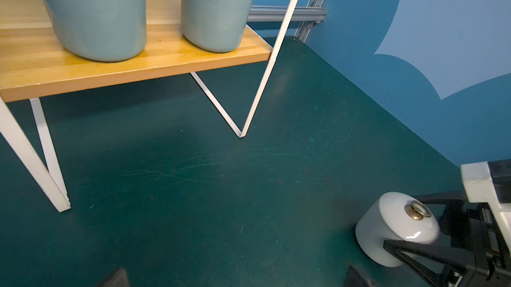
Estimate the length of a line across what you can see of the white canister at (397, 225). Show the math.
True size ≈ 9.9 cm
Edge pixels: (365, 252), (424, 205)
Apparent size = √((424 − 365)² + (252 − 205)²) = 75 px
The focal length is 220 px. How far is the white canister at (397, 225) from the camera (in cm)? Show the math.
Distance = focal length × true size / apparent size = 220 × 9.9 / 75 = 29.0 cm
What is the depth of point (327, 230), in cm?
33.1
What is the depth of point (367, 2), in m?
0.639
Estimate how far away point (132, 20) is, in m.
0.180
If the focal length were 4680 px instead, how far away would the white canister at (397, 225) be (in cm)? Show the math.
Distance = focal length × true size / apparent size = 4680 × 9.9 / 75 = 617.8 cm
